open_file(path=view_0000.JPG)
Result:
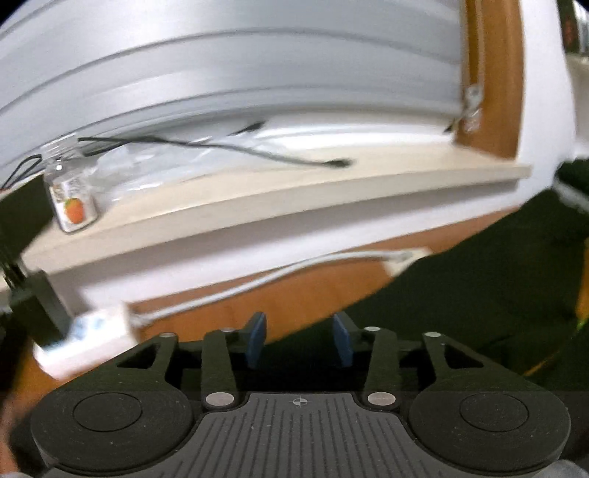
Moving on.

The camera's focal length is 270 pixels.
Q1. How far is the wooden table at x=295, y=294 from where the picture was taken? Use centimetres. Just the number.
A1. 29.0

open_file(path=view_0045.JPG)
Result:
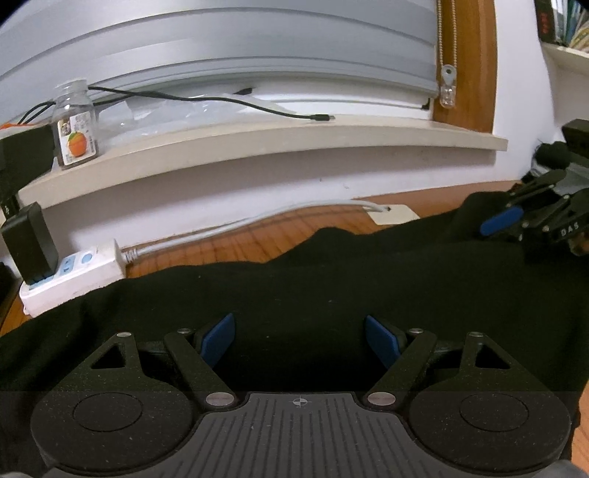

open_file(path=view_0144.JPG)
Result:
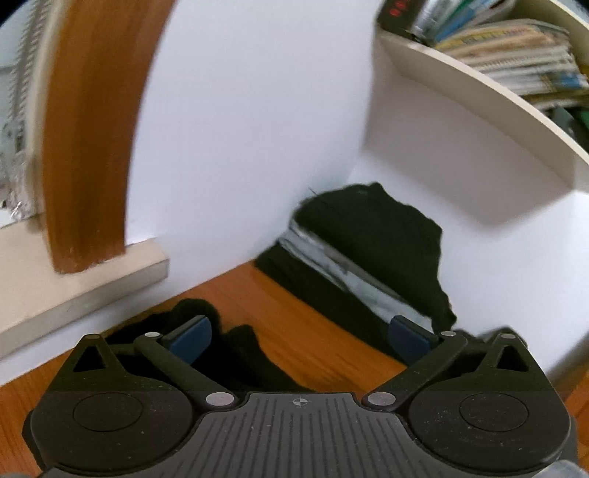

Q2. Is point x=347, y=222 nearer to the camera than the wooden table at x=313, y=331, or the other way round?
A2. wooden table at x=313, y=331

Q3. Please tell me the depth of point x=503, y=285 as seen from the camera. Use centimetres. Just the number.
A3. 58.7

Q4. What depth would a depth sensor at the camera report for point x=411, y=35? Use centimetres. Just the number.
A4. 32.7

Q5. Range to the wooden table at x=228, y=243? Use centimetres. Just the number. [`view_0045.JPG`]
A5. 28.5

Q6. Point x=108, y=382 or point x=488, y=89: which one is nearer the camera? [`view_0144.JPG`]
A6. point x=108, y=382

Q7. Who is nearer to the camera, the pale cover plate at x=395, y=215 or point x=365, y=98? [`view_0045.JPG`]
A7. pale cover plate at x=395, y=215

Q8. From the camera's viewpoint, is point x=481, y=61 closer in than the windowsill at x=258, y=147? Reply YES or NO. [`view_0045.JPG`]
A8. NO

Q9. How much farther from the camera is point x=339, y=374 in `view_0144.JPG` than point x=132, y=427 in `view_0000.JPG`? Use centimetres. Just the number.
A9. 30.6

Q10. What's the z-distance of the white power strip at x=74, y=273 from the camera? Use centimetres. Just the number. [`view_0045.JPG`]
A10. 18.9

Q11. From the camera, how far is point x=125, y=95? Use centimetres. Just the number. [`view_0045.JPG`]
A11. 23.7

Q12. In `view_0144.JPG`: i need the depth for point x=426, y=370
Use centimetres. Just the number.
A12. 7.1

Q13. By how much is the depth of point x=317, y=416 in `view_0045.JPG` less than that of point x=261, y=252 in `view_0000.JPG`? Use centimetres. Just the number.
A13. 26.1

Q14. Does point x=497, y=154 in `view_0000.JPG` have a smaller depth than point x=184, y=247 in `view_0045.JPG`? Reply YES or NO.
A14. NO

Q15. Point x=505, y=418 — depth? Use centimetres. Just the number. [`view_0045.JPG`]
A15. 4.0

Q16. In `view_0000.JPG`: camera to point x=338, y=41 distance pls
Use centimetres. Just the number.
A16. 28.1

